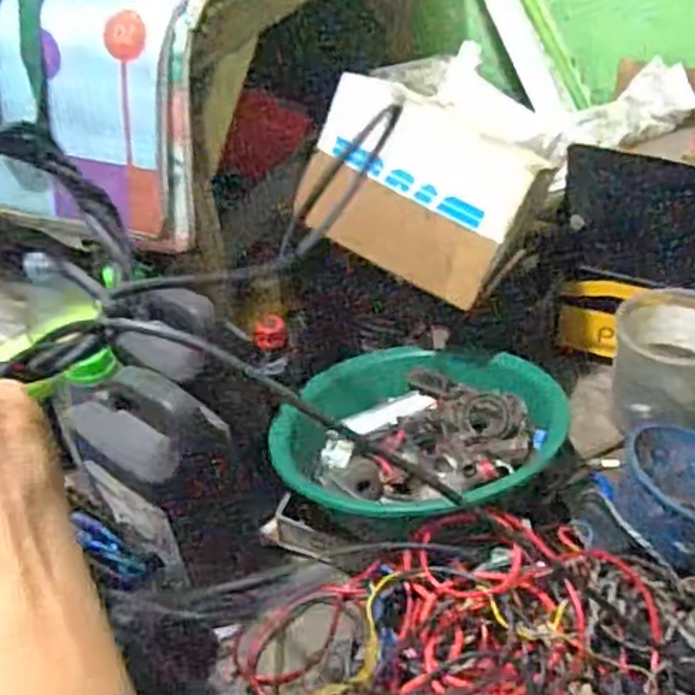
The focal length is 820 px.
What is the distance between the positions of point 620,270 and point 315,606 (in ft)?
2.136

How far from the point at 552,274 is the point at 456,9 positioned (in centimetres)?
45.8

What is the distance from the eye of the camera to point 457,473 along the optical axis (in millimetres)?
893

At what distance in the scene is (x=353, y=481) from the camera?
957mm

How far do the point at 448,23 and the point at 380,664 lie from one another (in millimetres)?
987

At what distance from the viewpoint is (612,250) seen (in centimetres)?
118.2

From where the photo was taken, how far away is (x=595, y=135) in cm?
117.3

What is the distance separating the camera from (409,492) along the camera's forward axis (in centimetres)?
90.6

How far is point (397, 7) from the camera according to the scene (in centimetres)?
125.4

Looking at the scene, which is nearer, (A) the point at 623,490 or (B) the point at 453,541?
(B) the point at 453,541

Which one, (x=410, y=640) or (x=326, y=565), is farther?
(x=326, y=565)

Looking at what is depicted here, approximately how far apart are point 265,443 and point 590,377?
0.544 meters

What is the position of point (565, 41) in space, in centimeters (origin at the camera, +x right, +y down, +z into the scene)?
(34.6, -47.4, 132.0)

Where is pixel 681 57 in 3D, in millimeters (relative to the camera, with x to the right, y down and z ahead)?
(527, -450, 1301)

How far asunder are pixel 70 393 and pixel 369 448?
33.5cm

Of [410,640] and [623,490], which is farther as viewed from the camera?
[623,490]

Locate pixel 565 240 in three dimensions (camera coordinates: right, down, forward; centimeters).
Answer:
(31.6, -15.0, 118.1)

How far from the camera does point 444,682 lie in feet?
2.722

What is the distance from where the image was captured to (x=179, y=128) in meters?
0.865

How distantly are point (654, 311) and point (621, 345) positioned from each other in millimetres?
63

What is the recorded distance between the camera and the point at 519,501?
2.929 ft
